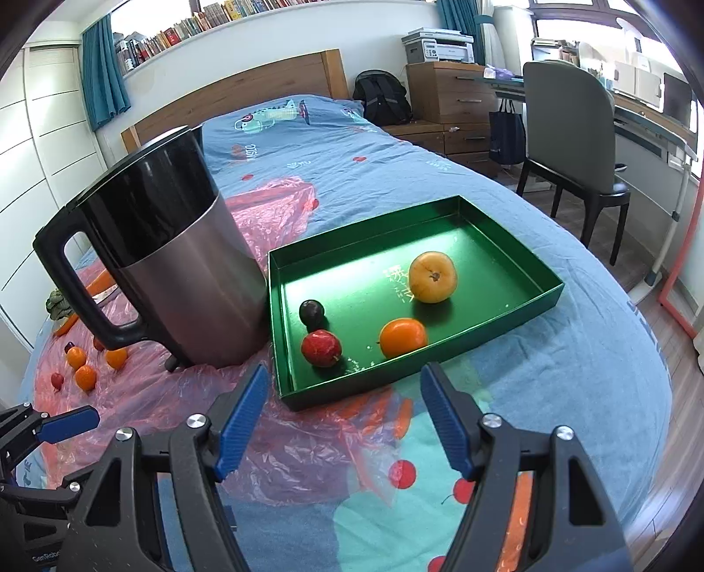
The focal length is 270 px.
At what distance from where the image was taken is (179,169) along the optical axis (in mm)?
168

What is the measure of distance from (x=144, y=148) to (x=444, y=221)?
38.3 centimetres

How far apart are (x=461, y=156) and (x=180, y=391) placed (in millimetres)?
1858

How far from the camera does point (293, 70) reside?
1.236 m

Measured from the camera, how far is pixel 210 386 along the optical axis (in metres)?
0.239

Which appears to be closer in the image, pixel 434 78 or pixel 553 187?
pixel 434 78

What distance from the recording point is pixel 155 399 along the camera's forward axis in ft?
0.781

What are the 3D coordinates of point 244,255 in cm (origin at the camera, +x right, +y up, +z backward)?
(-10.1, 4.1, -26.1)

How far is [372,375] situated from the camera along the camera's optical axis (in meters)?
0.211

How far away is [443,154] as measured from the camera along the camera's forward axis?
1.463 m

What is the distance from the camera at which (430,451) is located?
17.4 cm

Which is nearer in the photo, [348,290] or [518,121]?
[348,290]

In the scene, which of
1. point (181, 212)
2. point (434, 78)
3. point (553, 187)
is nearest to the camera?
point (181, 212)

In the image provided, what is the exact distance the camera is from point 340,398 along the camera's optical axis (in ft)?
0.723

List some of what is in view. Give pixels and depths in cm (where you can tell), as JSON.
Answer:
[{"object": "dark plum", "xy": [311, 311], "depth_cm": 27.8}, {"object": "red fruit", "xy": [321, 348], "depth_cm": 23.4}, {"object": "chair", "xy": [568, 132]}, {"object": "yellow round fruit", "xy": [432, 276], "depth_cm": 25.3}, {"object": "green tray", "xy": [396, 383], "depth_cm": 22.1}]

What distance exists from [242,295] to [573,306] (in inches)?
13.96

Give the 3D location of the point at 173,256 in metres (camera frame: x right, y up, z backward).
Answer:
(-0.138, 0.032, -0.187)

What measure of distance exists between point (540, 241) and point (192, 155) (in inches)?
16.35
